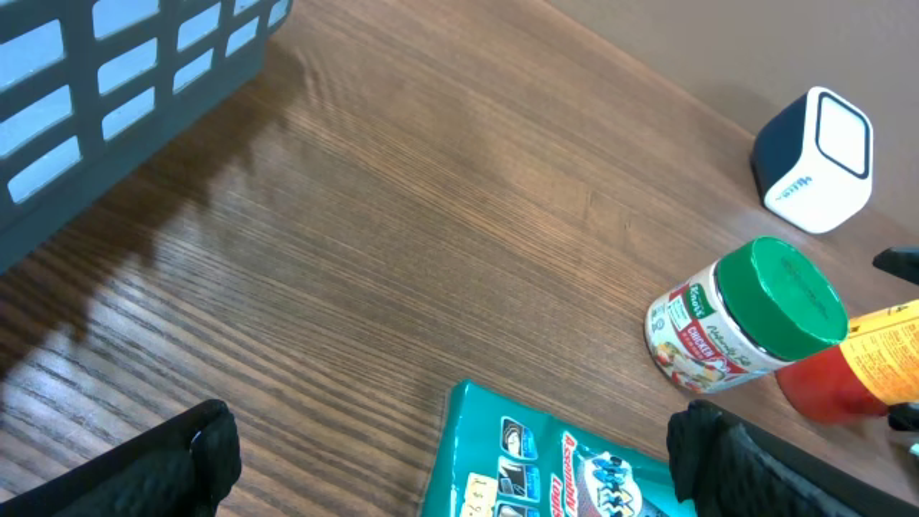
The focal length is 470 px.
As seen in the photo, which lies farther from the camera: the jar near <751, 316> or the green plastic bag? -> The jar
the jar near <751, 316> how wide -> Around 6 centimetres
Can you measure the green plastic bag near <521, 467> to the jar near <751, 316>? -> Around 14 centimetres
